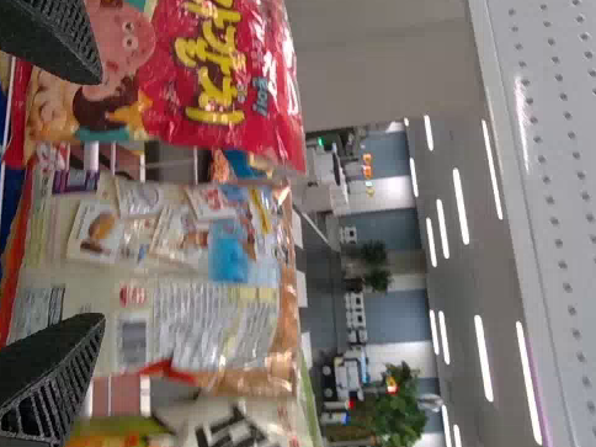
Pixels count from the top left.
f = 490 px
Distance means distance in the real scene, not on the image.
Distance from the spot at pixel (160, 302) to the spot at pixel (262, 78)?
18.5 centimeters
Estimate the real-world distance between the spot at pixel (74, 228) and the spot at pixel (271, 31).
21.8 centimeters
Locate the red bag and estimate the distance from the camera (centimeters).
(176, 65), 34.1 centimeters
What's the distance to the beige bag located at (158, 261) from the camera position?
31.1 centimeters
